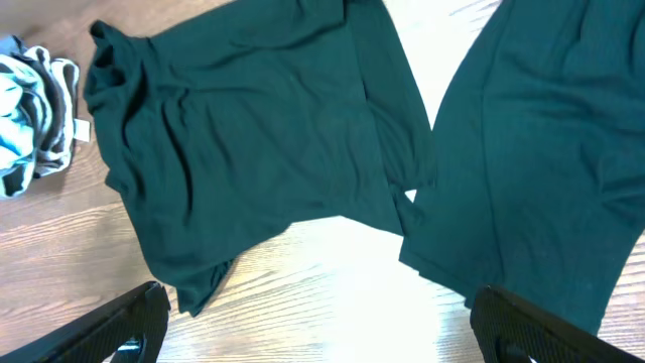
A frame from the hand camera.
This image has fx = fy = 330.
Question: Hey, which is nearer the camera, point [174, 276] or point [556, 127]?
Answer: point [556, 127]

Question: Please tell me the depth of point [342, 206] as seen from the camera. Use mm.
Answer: 435 millimeters

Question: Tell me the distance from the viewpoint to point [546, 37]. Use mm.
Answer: 360 millimeters

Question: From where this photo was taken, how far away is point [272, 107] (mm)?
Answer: 476 millimeters

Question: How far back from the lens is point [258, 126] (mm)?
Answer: 484 millimeters

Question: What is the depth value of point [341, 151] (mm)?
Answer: 441 millimeters

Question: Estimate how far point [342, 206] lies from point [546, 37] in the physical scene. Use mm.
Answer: 304 millimeters

